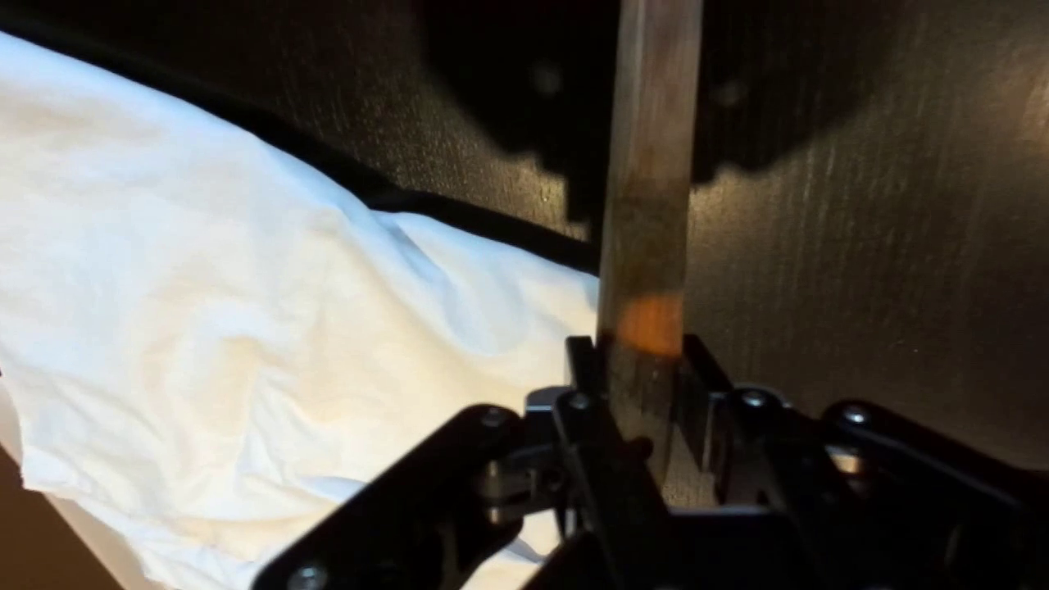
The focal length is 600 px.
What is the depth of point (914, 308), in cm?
22.8
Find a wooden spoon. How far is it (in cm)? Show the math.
Position in the image: (651, 148)
Endpoints: (602, 240), (686, 245)
Size in pixels = √((686 - 602)² + (245 - 240)²) = 84 px
Physical size ≈ 2.1 cm
Depth = focal length × physical size / size in pixels = 600 × 2.1 / 84 = 15.0 cm
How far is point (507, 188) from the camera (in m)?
0.22
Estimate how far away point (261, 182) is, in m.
0.20
